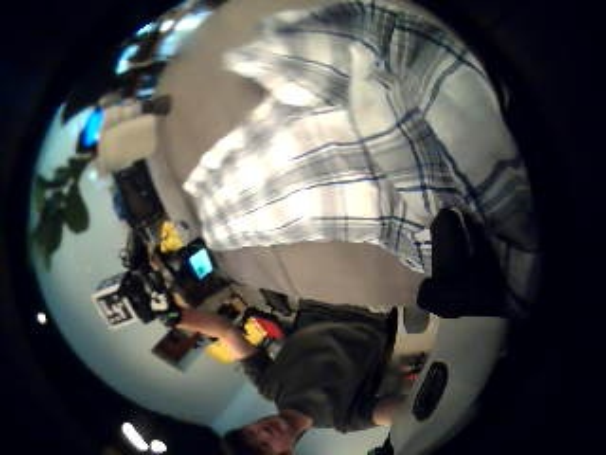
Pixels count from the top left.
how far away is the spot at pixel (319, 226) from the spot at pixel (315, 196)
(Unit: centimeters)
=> About 3.8 cm.
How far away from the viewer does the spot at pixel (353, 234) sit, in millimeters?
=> About 160 mm.
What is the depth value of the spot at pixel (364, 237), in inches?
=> About 6.1 in.
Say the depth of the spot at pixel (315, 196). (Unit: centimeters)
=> About 16.0 cm.
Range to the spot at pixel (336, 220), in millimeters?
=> About 163 mm.
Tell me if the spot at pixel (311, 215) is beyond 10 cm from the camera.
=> Yes.
